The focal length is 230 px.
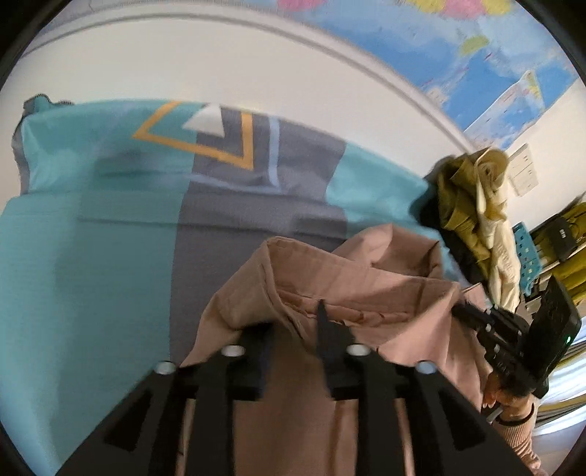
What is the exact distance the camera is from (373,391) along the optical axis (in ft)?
0.18

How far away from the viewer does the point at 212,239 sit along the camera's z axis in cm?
17.6

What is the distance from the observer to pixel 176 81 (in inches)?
5.74

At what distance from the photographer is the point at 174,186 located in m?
0.19

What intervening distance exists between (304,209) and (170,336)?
17.6 centimetres

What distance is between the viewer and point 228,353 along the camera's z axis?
2.93 inches

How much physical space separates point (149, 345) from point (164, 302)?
3.4 cm

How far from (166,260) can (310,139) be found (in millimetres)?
191

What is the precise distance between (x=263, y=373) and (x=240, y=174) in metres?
0.21

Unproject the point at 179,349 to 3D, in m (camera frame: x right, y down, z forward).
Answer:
(-0.079, 0.069, 0.130)

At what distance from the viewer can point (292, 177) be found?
0.26 metres

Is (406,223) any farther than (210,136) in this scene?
Yes

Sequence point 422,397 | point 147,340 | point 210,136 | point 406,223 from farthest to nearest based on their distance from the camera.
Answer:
point 406,223 → point 210,136 → point 147,340 → point 422,397

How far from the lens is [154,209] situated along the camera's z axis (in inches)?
6.53

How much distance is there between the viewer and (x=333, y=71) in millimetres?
166

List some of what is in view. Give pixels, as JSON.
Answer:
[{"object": "teal bedspread", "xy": [92, 256]}]

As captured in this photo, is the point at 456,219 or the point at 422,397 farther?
the point at 456,219

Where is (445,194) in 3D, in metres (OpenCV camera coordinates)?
(0.256, -0.093, 0.310)
